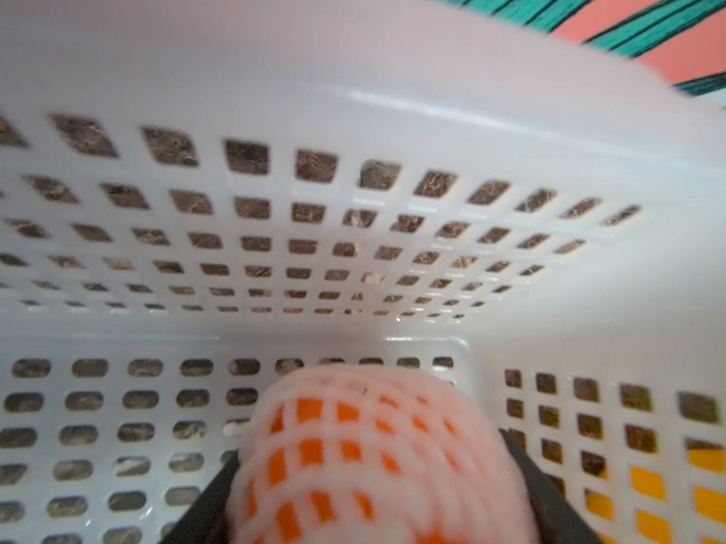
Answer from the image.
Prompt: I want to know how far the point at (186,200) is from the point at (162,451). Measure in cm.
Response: about 9.5 centimetres

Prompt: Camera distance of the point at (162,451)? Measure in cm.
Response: about 11.9 centimetres

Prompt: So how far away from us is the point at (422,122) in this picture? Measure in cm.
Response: about 4.8 centimetres

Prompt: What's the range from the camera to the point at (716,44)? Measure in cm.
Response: about 15.7 centimetres

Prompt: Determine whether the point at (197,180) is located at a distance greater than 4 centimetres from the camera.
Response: yes

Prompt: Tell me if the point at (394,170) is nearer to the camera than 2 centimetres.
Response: no

